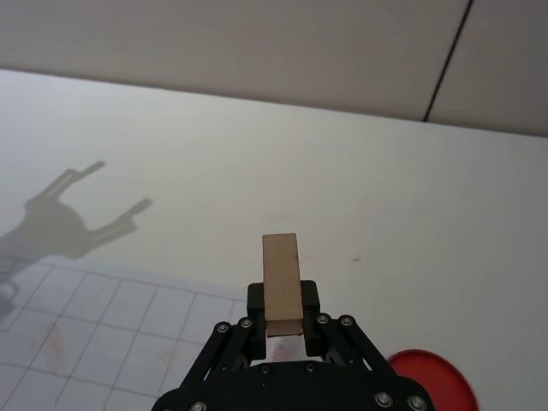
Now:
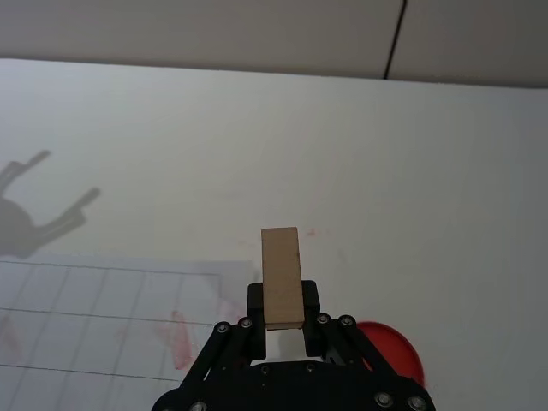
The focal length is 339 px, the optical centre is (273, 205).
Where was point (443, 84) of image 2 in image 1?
[481, 129]
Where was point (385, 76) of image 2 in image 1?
[425, 119]
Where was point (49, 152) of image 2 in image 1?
[104, 163]
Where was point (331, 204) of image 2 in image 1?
[375, 232]
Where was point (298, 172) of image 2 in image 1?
[342, 199]
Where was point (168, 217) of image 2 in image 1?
[215, 232]
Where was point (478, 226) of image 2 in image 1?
[522, 265]
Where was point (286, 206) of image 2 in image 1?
[331, 231]
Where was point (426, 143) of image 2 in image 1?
[467, 182]
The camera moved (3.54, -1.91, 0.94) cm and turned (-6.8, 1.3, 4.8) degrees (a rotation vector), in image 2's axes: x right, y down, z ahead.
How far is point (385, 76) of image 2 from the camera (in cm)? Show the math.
Match in image 1: (425, 119)
Lens distortion: small
With the camera's turn undone = (425, 119) rotated by (6.8, -1.3, -4.8) degrees = (412, 63)
Shift in x = 412 − 385 = 27 px
Pixels from centre = 412 − 273 = 139 px
Depth = (focal length × move right − pixels from centre × move ahead) ÷ shift = (339 × 3.54 − 139 × 0.94) ÷ 27 = (1200.06 − 130.66) ÷ 27 = 1069.4 ÷ 27 = 39.6 cm
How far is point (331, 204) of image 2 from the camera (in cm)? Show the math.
Match in image 1: (375, 232)
Lens distortion: small
With the camera's turn undone = (375, 232) rotated by (6.8, -1.3, -4.8) degrees = (367, 183)
Shift in x = 367 − 331 = 36 px
Pixels from centre = 367 − 273 = 94 px
Depth = (focal length × move right − pixels from centre × move ahead) ÷ shift = (339 × 3.54 − 94 × 0.94) ÷ 36 = (1200.06 − 88.36) ÷ 36 = 1111.7 ÷ 36 = 30.9 cm
